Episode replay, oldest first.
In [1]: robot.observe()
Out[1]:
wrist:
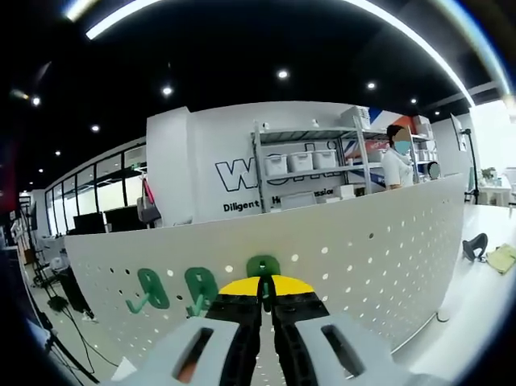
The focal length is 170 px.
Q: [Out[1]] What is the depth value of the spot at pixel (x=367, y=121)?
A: Approximately 2.20 meters
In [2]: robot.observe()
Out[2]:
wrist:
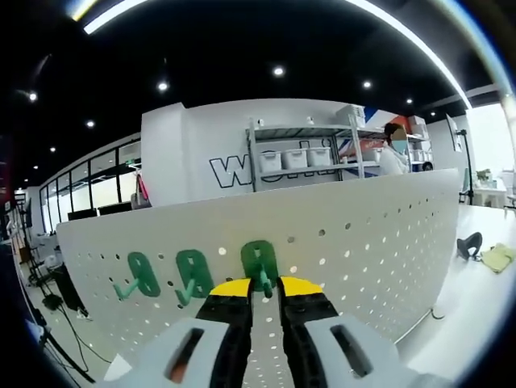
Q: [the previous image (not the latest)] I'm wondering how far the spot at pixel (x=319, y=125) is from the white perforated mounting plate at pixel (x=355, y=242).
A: Approximately 2.95 meters
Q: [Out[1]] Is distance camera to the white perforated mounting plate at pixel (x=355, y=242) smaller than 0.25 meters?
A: Yes
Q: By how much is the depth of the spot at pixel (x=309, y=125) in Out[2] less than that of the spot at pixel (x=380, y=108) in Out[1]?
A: 0.76 meters
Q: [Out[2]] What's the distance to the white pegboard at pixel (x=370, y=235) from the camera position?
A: Approximately 0.13 meters
